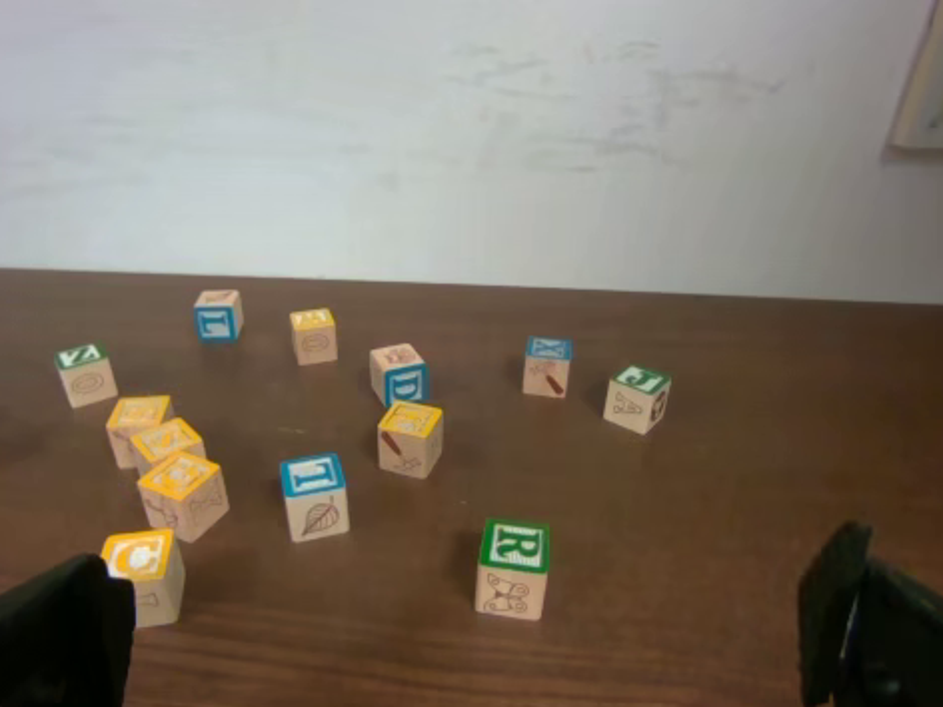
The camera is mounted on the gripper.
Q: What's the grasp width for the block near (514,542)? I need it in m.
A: 0.03 metres.
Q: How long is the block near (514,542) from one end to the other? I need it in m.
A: 0.04 metres.
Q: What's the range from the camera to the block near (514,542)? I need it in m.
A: 0.29 metres.
